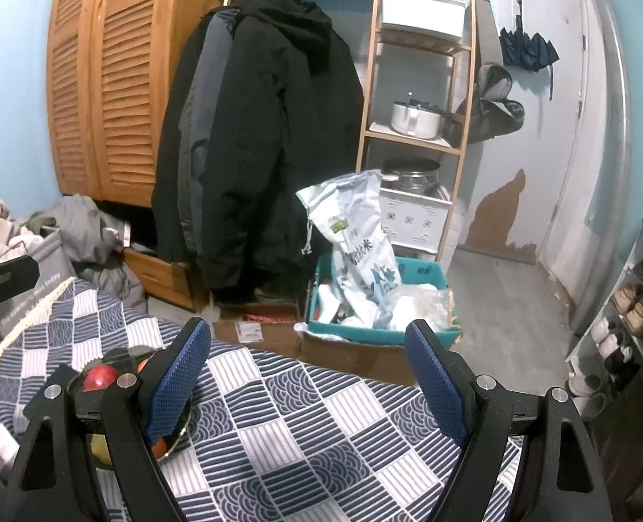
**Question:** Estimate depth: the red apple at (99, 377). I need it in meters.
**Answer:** Looks like 0.328 m.

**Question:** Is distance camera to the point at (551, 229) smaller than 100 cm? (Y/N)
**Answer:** N

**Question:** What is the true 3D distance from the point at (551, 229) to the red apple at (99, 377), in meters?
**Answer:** Looks like 2.171 m.

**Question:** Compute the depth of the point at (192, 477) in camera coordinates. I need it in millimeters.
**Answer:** The point at (192, 477) sits about 276 mm away.

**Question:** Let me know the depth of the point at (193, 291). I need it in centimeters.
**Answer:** About 96.9 cm.

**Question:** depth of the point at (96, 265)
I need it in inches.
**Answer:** I'd estimate 31.7 in.

